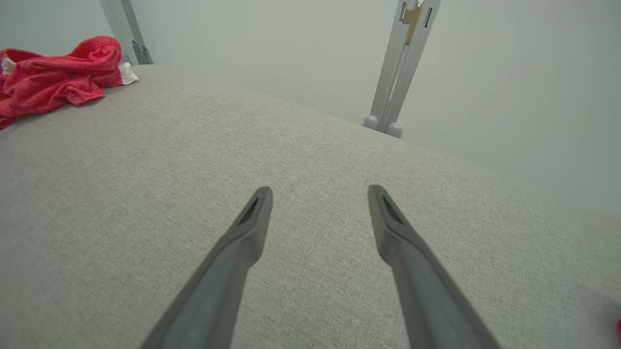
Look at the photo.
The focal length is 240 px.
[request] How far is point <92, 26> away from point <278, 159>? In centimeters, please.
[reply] 96.0 centimeters.
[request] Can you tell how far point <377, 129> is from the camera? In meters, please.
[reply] 0.675 meters.
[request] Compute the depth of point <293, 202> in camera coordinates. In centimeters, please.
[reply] 24.3 centimeters.
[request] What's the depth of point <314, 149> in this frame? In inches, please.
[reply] 12.3 inches.
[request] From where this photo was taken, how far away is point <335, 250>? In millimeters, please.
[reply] 209 millimeters.
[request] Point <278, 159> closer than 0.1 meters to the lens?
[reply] Nope.
